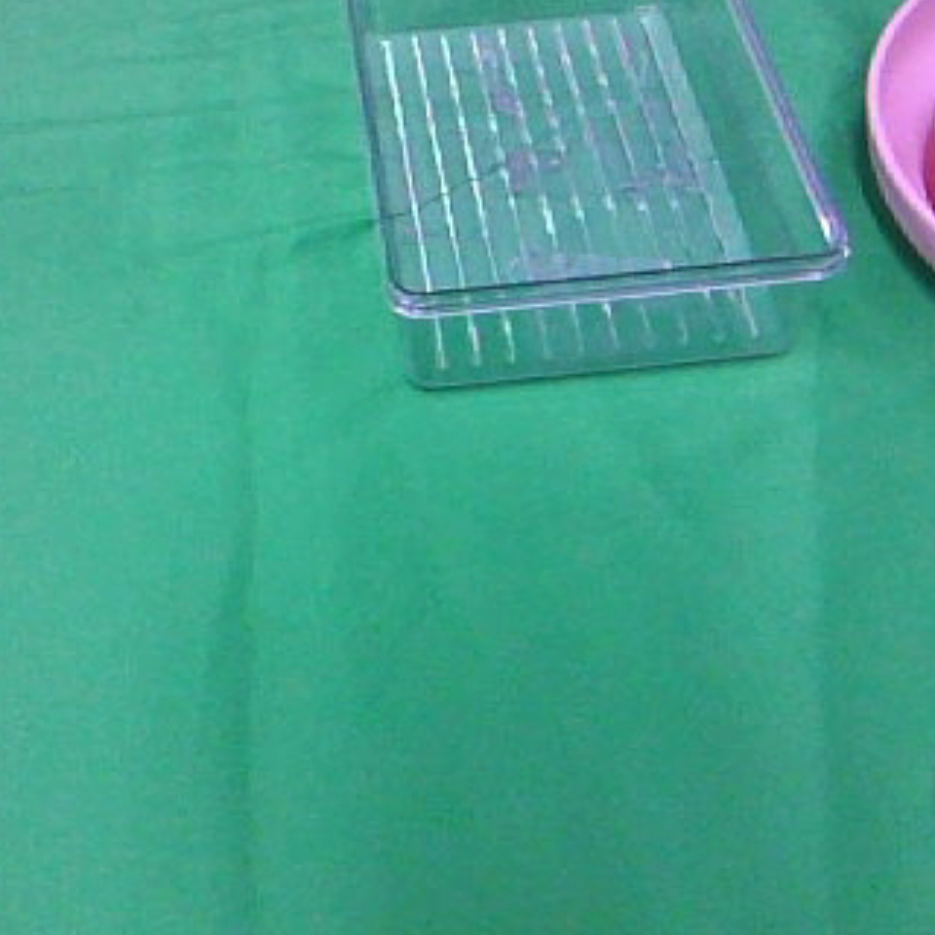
Q: L/R offset to the empty tray at (582, 135) from the tips, in centimeters? Return JSON. Use signs: + is right.
A: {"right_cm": 8.0}
Q: How far forward until the jaws are level with the empty tray at (582, 135), in centimeters? Return JSON.
A: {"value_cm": 40.3}
